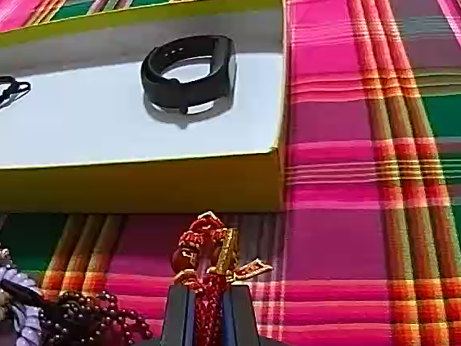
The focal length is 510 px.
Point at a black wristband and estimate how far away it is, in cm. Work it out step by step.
Location: (167, 93)
Edge pixels: (141, 74), (234, 74)
Apparent span = 234 − 141 = 93 px
True span ≈ 5.3 cm
Distance from the camera = focal length × true span / apparent span = 510 × 5.3 / 93 = 29.1 cm
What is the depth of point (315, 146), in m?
0.237
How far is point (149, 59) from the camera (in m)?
0.291
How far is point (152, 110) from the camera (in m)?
0.280
